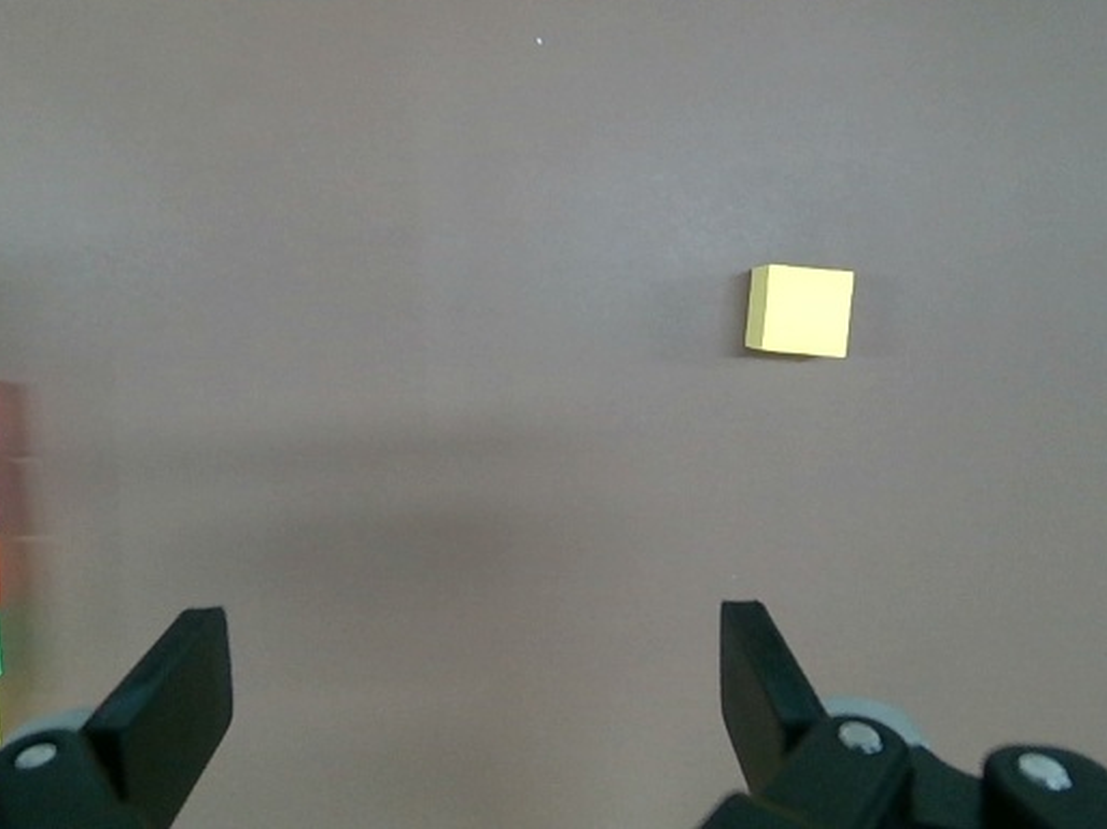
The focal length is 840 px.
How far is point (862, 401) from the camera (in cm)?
65.3
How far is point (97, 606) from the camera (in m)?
0.69
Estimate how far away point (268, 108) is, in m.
0.67
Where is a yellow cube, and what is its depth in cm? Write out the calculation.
Pixel: (800, 306)
Edges: (750, 306), (849, 314)
Apparent size = √((849 - 750)² + (314 - 306)²) = 99 px
Real size ≈ 6.9 cm
Depth = focal length · real size / apparent size = 840 · 6.9 / 99 = 58.5 cm
